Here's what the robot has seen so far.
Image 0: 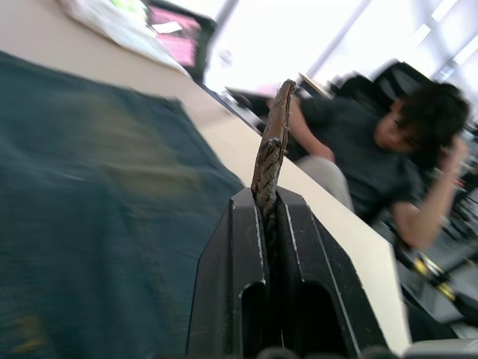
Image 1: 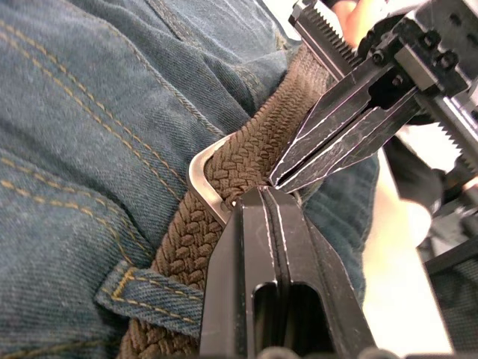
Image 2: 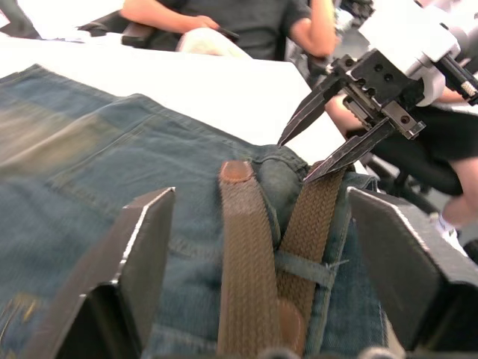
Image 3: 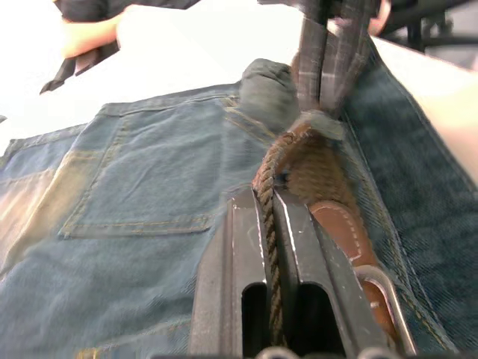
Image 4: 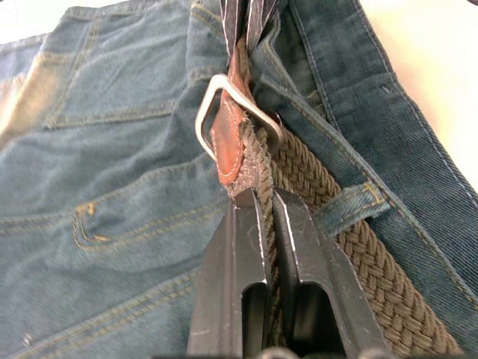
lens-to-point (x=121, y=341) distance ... 6.0 in
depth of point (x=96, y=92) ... 10.5 in
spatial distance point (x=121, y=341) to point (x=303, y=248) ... 5.3 in
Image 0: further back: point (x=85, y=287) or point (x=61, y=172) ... point (x=61, y=172)
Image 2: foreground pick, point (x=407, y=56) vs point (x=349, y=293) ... point (x=407, y=56)
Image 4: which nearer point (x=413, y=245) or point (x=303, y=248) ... point (x=303, y=248)
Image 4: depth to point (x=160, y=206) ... 7.0 in
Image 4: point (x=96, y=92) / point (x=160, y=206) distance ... 6.1 in
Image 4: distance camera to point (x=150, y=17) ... 11.8 in
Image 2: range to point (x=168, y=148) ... 12.5 in
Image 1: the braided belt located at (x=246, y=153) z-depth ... 4.7 in
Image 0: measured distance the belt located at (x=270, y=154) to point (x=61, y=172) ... 8.5 in
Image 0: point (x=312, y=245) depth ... 2.6 in
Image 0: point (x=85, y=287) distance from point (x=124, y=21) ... 21.7 in
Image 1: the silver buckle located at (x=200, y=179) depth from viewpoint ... 3.8 in
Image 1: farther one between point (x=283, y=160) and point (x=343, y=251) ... point (x=343, y=251)
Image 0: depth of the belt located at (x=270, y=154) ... 3.3 in
